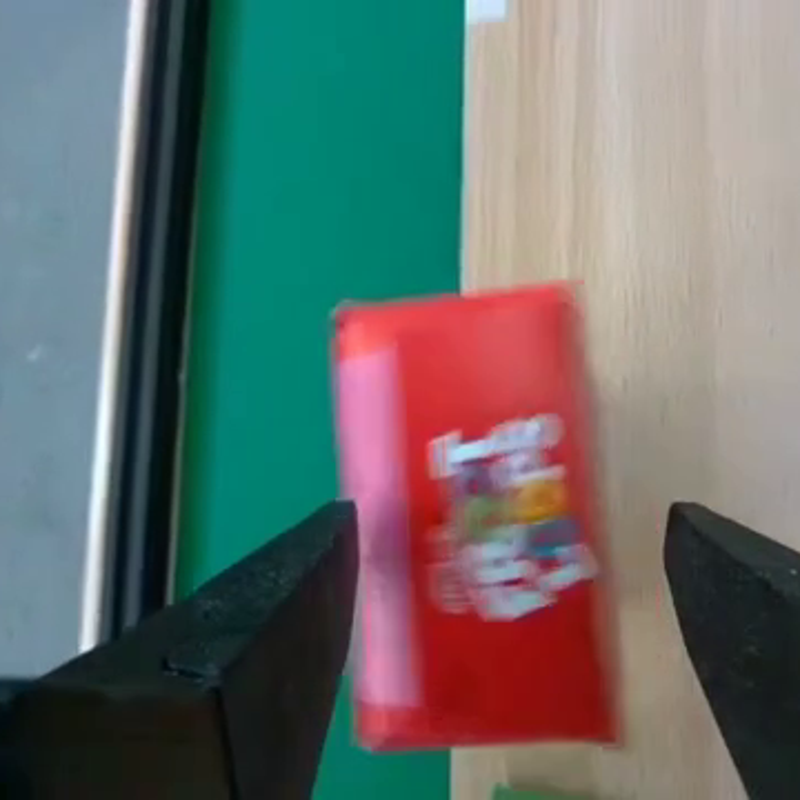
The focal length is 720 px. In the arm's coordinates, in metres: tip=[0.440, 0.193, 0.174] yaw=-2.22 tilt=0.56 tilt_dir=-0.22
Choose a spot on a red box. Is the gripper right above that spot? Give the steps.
Red box: at (476, 512)
Spot straight below the gripper: (515, 532)
Gap right in the picture ≈ -0.005 m
Gap up in the picture ≈ 0.003 m
Picture right, in the arm's axes = (cos(yaw), sin(yaw)) = (cos(-2.22), sin(-2.22)) = (-0.605, -0.797)
Picture up, in the arm's axes = (-sin(yaw), cos(yaw)) = (0.797, -0.605)
Move = gap right × picture right + gap up × picture up = -0.005 × (-0.605, -0.797) + 0.003 × (0.797, -0.605) = (0.005, 0.002) m
Target = tip + move = (0.440, 0.193) + (0.005, 0.002) = (0.445, 0.195) m
Distance to move = √(0.005² + 0.002²) = 0.005 m
Lined up (within 0.02 m)? 0.005 < 0.02, so yes
